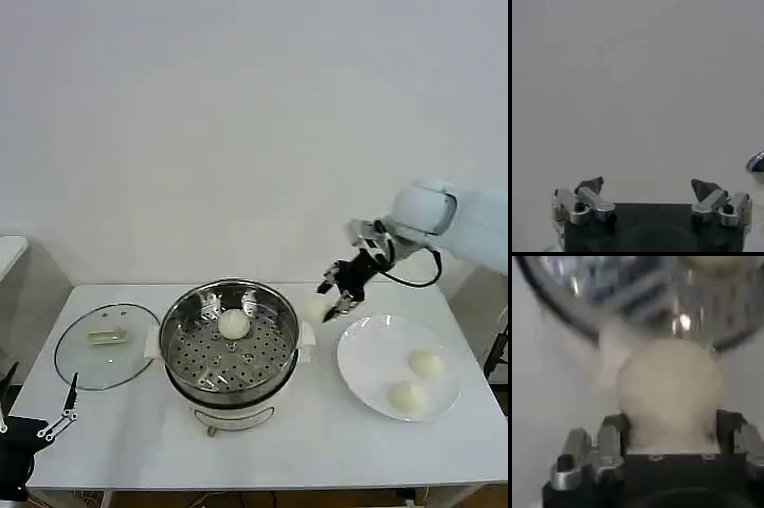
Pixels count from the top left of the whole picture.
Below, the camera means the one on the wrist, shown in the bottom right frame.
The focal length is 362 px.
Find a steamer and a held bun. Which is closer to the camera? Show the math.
Steamer: pixel (576, 260), depth ≈ 33.5 cm
Held bun: pixel (668, 387), depth ≈ 18.4 cm
Compare the depths: 18.4 < 33.5
Answer: held bun
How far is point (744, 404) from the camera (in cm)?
47.3
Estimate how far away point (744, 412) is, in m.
0.469
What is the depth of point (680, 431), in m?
0.178
